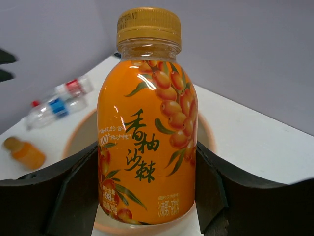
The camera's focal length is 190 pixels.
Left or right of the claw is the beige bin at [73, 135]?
left
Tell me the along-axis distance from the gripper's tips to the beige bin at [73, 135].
~10.7 cm
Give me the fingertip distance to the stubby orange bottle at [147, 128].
~5.4 cm
